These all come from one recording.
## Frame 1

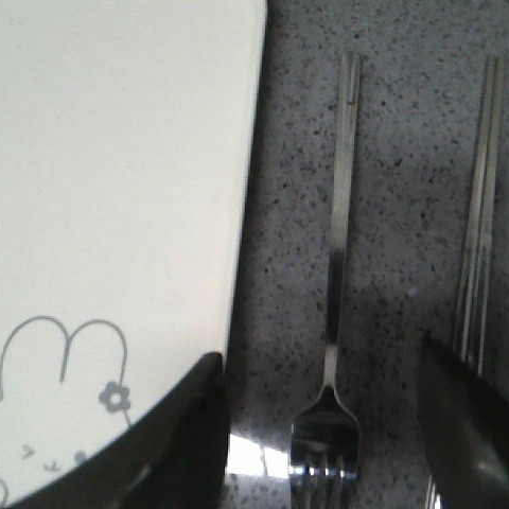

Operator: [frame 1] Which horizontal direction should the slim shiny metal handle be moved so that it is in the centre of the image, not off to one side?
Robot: left
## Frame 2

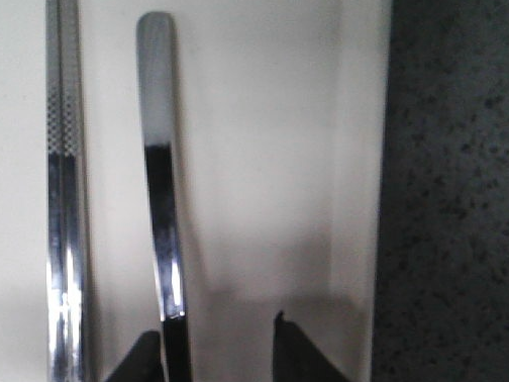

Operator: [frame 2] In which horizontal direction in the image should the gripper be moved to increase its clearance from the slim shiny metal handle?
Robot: right
